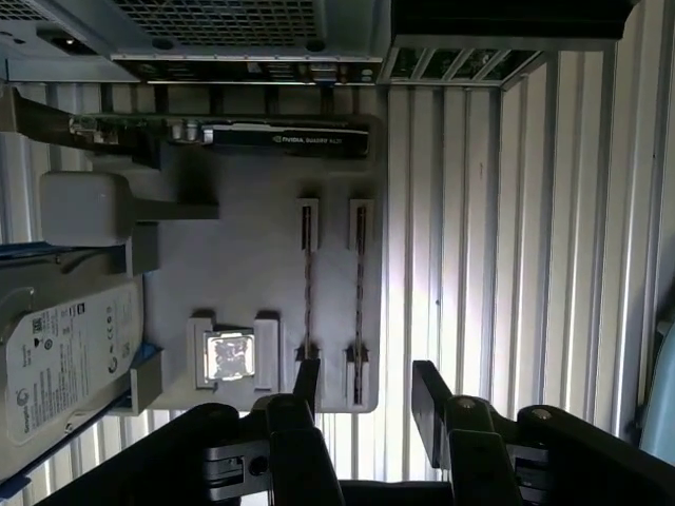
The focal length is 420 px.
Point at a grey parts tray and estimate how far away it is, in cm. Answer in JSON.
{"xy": [235, 268], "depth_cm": 30.0}
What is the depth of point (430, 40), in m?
0.17
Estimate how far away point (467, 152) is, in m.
0.30
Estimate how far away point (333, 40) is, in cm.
21.6
